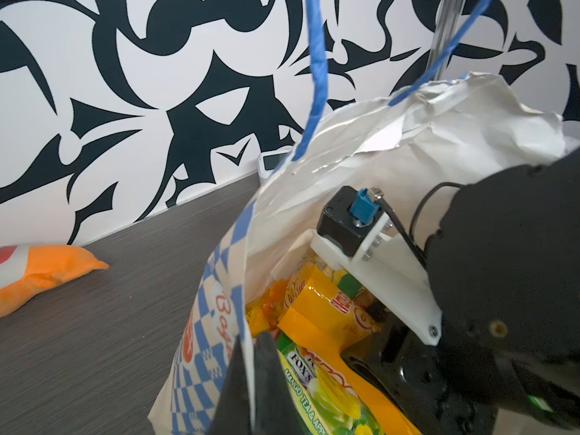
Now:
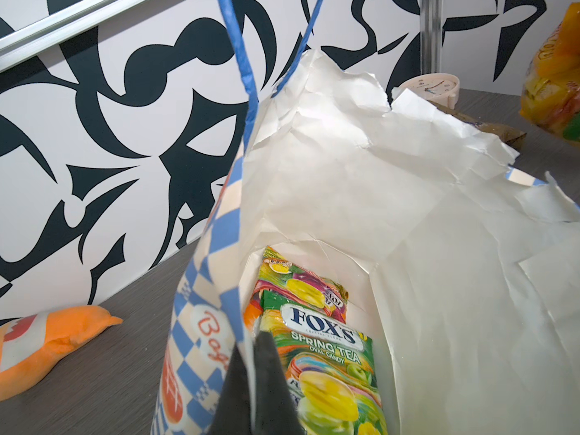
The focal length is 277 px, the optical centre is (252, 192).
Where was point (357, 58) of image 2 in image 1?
[371, 60]
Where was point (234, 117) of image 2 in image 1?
[246, 89]
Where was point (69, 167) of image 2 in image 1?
[72, 101]
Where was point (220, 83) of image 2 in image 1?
[241, 51]
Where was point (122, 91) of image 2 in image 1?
[142, 35]
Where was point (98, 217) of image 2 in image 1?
[93, 160]
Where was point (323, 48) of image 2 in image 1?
[342, 41]
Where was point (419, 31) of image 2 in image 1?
[429, 48]
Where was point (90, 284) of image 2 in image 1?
[73, 226]
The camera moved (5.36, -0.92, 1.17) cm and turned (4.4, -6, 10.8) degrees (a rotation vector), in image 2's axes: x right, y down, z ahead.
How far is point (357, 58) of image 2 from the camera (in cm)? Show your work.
Match in image 1: (371, 60)
Lens distortion: small, but non-square pixels can throw off triangulation
Depth by eye: about 65.3 cm
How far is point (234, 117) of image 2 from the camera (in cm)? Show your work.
Match in image 1: (246, 89)
Lens distortion: small, but non-square pixels can throw off triangulation
Depth by eye: about 57.3 cm
